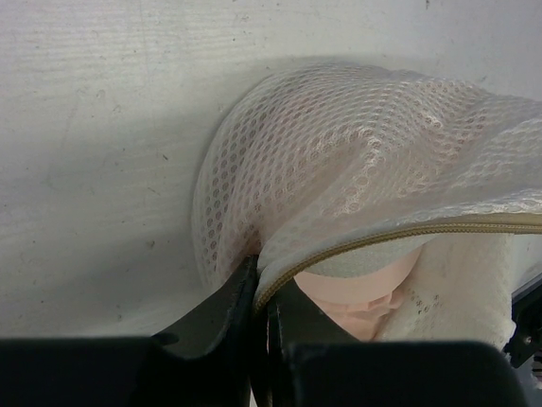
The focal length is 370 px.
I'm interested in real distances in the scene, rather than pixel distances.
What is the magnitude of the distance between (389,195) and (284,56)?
3.88 inches

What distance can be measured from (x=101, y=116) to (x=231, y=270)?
81mm

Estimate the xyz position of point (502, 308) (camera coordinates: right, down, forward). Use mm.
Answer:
(116, 52, 178)

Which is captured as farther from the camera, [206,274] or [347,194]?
[206,274]

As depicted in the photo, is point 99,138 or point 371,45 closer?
point 99,138

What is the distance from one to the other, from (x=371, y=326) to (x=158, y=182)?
0.13 meters

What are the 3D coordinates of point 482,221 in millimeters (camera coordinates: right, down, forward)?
(59, 5, 100)

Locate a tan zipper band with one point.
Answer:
(407, 235)

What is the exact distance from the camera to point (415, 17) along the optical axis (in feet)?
0.74

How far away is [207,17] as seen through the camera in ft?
0.54

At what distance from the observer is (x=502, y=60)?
28.0 cm

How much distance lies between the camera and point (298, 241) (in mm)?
121

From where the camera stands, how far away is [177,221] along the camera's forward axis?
6.92 inches

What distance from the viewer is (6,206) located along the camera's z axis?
5.60 inches

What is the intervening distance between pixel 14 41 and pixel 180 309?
0.13 metres

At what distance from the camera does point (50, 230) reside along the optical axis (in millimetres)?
151

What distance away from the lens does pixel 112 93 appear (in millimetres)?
152

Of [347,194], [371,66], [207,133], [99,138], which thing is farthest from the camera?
[371,66]
